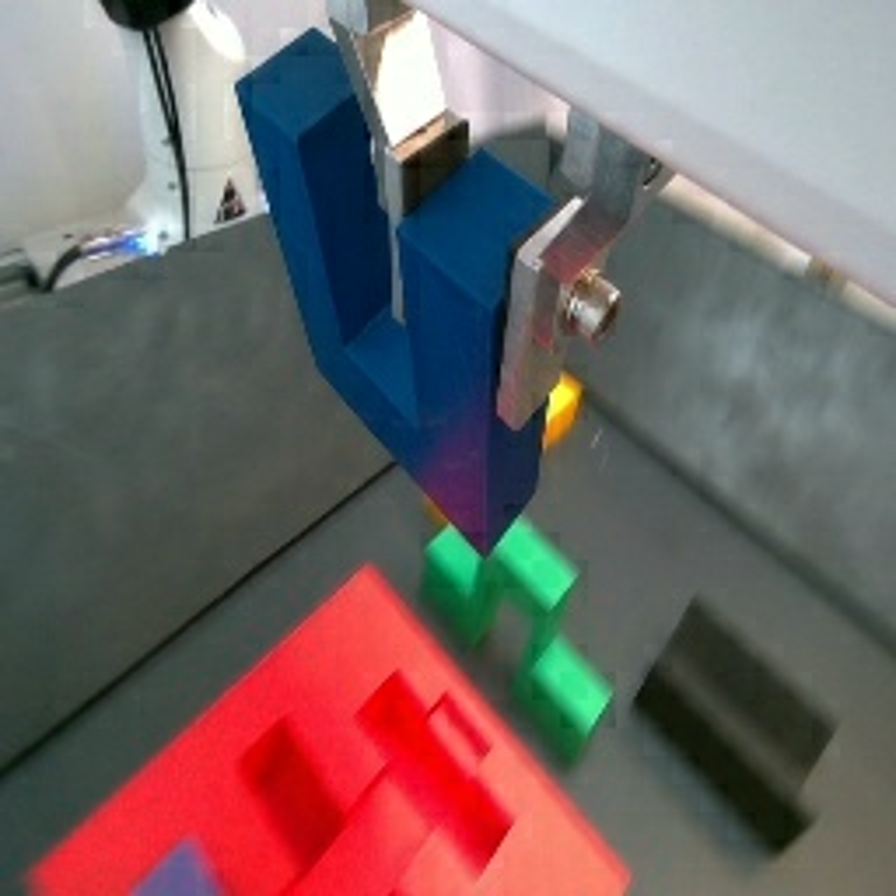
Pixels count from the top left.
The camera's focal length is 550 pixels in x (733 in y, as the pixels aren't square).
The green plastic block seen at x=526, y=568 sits 373 mm from the camera.
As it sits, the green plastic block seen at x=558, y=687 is 45 mm tall.
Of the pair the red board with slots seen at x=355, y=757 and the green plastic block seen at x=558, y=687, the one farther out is the green plastic block.
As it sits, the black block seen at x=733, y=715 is 49 mm tall.
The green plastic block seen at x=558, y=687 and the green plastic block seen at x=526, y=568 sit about 73 mm from each other.
